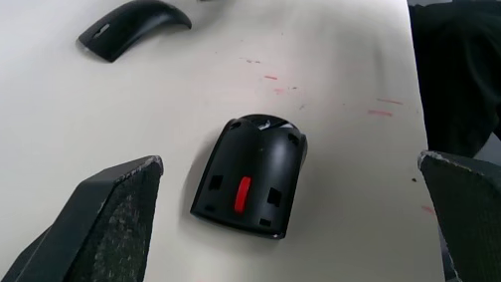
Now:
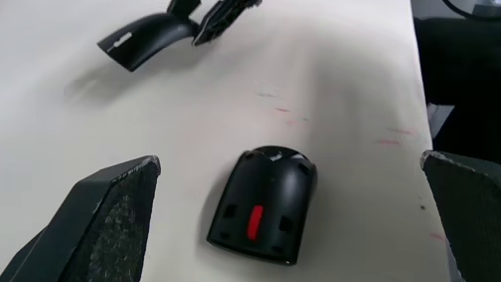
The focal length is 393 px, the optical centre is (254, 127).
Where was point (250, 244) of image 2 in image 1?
[236, 217]
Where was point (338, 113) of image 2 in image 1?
[328, 81]
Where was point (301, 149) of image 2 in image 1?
[290, 118]
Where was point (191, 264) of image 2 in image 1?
[174, 237]
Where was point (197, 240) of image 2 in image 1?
[180, 212]
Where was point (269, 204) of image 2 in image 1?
[258, 176]
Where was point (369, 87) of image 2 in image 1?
[360, 55]
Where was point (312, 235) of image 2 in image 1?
[301, 208]
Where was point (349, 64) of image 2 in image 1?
[339, 31]
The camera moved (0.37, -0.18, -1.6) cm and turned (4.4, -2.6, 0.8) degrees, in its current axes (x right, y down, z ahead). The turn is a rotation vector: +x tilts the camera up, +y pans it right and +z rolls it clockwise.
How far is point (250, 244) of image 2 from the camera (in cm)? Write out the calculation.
Match in image 1: (236, 217)
Lens distortion: small
With the camera's turn undone = (236, 217) rotated by (-4.4, 2.6, -0.8) degrees = (255, 249)
Disparity in x = 255 - 250 = 5 px, too small to triangulate
Depth by eye: about 23.2 cm
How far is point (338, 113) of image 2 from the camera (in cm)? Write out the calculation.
Match in image 1: (328, 81)
Lens distortion: small
With the camera's turn undone = (328, 81) rotated by (-4.4, 2.6, -0.8) degrees = (346, 110)
Disparity in x = 346 - 338 = 8 px, too small to triangulate
Depth by eye: about 37.6 cm
